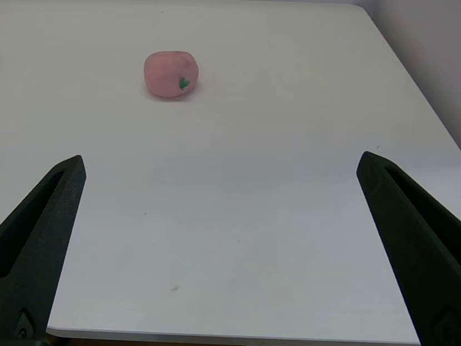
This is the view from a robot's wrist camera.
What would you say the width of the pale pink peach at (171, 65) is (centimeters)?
6

